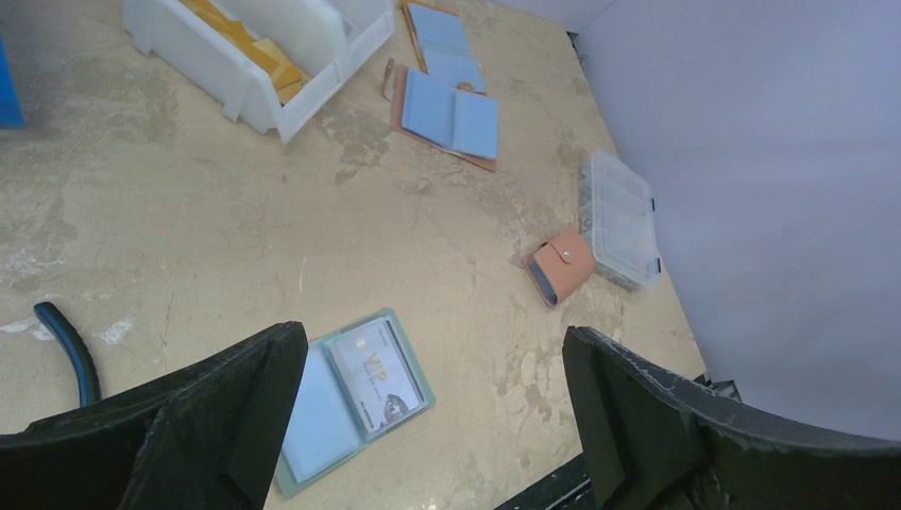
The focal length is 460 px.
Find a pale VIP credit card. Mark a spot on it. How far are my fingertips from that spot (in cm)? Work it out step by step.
Where the fingertips would meet: pixel (433, 333), depth ≈ 14.8 cm
Pale VIP credit card: pixel (370, 361), depth ≈ 42.0 cm
Ahead = object depth - fingertip depth = 42.0 - 14.8 = 27.2 cm
Right of the fingertips ≈ -7.1 cm
Down from the fingertips ≈ 7.1 cm
Distance = √(ahead² + right² + down²) = √(27.2² + (-7.1)² + 7.1²) = 29.0 cm
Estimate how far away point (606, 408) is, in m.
0.107
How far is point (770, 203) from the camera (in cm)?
71.0
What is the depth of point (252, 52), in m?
0.466
